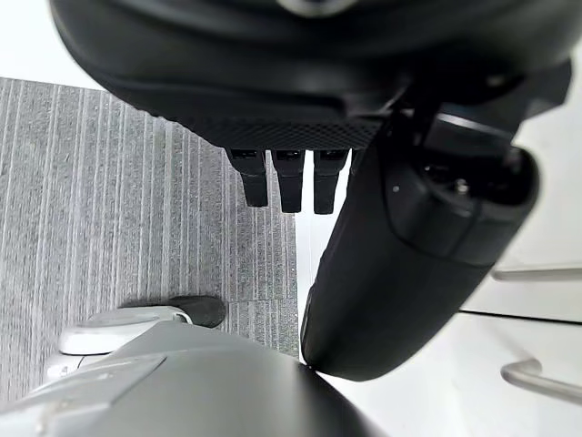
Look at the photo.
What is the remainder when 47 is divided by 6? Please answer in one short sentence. The remainder is 5.
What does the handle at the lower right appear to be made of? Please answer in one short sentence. The handle appears to be made of metal.
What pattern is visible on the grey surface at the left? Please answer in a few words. Thin, uneven stripes
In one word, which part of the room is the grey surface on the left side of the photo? Floor
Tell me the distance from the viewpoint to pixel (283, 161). Estimated at 12.4 centimeters.
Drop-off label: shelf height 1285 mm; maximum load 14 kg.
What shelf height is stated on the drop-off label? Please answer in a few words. 1285 mm
